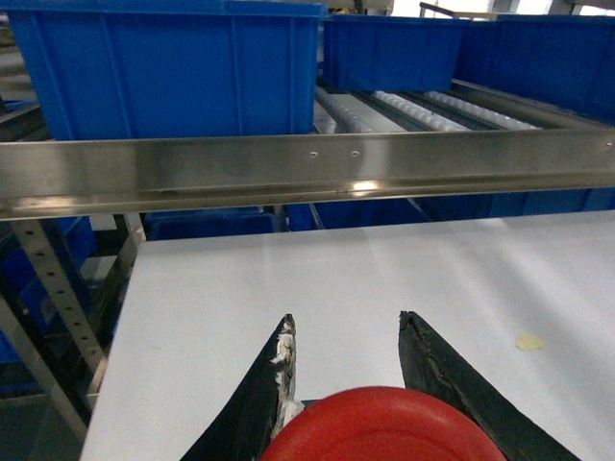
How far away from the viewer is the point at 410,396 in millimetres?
67

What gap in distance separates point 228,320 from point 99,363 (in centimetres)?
53.6

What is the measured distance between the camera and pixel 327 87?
97.9 cm

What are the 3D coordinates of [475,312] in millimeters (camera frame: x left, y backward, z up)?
(-210, -508, -98)

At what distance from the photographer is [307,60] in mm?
461

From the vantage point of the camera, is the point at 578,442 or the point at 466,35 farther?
the point at 466,35

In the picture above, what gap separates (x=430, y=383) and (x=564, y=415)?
429 millimetres

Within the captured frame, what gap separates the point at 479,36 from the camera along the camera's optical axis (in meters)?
0.986

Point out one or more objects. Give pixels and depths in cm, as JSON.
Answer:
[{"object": "red button", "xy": [384, 426], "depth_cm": 6.1}]

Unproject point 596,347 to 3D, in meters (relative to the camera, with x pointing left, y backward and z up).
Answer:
(-0.347, -0.474, -0.135)

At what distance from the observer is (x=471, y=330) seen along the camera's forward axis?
0.483 m

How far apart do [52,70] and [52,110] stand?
0.046 meters

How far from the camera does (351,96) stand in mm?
939

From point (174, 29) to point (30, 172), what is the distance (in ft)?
0.781

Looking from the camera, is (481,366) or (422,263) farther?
(422,263)

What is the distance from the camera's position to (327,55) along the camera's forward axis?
3.161 feet

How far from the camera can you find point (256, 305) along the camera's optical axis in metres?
0.499

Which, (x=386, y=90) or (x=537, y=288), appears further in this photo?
(x=386, y=90)
